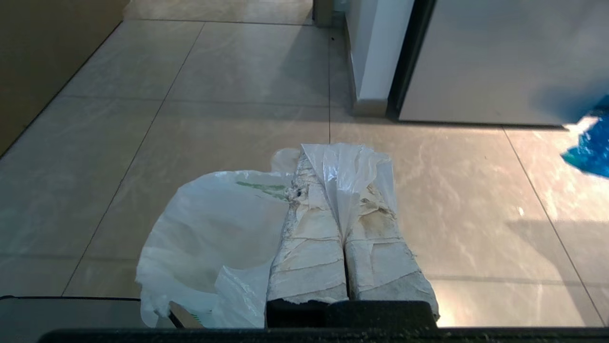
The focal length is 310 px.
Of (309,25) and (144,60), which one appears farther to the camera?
(309,25)

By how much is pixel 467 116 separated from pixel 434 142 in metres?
0.15

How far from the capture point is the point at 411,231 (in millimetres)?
824

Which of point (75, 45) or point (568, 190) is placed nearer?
point (568, 190)

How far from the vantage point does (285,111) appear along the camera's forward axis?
3.679 feet

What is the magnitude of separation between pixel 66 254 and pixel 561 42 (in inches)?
56.31

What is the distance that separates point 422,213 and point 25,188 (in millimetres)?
1142

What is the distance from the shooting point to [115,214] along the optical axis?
0.84 metres

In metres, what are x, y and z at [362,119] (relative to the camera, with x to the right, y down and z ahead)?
(0.207, -0.189, 1.102)

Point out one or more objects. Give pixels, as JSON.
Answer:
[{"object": "trash bag", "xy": [209, 238]}]

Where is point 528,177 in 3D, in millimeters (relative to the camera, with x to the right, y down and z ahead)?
(698, 15, 950)

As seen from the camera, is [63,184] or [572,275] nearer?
[572,275]

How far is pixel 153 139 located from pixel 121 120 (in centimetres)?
16.8

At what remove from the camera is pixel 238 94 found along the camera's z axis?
1181 mm

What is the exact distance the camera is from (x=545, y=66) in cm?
90.4

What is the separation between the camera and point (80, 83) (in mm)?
1204

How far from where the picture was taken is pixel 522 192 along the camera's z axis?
915mm

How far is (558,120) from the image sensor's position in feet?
3.50
